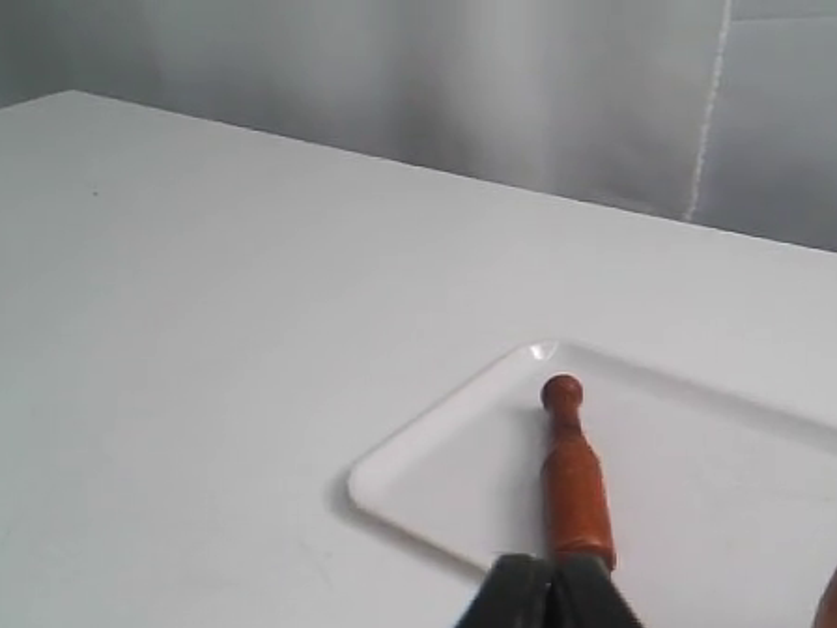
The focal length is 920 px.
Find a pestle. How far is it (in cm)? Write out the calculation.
Location: (572, 477)
Edge pixels: (542, 479), (601, 470)
Size in pixels = sqrt((601 - 542)**2 + (479 - 470)**2) = 60 px
Actual size ~ 2.9 cm
Depth = focal length * actual size / size in pixels = 920 * 2.9 / 60 = 44.5 cm
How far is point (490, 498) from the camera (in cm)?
48.4
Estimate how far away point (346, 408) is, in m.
0.557
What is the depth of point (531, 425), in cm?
53.9
